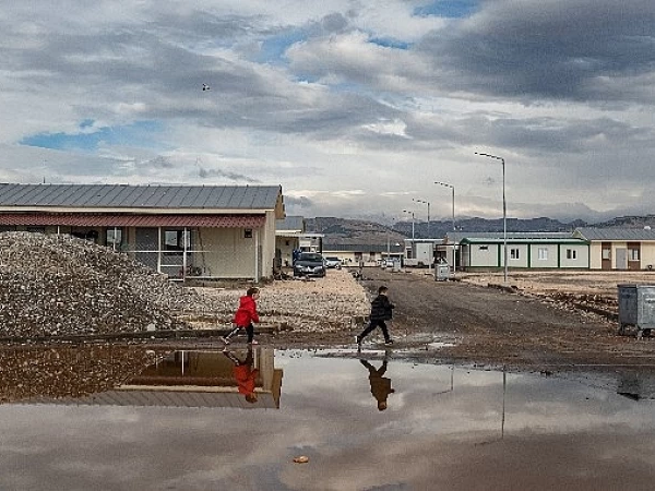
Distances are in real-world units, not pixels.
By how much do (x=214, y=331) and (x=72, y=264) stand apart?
21.0 ft

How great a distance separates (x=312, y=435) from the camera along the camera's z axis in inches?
355

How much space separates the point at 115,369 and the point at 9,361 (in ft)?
7.89

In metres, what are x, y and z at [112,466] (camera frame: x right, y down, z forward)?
(-1.96, 2.02, 7.66)

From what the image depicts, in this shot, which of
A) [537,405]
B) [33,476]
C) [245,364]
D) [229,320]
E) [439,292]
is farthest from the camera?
[439,292]

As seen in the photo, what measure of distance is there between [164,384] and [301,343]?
6.09 meters

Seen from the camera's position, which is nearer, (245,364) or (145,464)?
(145,464)

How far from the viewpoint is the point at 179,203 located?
42.2 m

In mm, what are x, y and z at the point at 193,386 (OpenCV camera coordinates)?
(-1947, 2059, 12268)

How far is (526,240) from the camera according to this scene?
7862cm

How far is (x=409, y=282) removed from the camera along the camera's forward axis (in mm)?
53432

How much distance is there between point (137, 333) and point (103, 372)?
16.8ft

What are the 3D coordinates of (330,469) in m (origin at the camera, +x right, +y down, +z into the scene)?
(0.02, 2.02, 7.62)

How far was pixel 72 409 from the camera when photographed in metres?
10.3

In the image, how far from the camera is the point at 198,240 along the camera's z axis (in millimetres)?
41117

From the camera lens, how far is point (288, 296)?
3206 centimetres

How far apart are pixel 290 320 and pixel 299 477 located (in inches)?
607

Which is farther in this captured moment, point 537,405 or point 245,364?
point 245,364

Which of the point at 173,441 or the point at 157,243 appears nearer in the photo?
the point at 173,441

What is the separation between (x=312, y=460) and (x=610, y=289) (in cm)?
3829

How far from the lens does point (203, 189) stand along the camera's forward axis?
45.8 m

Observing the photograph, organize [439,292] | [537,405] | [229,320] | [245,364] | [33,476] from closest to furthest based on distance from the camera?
[33,476], [537,405], [245,364], [229,320], [439,292]

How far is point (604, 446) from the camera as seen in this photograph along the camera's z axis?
8665 millimetres
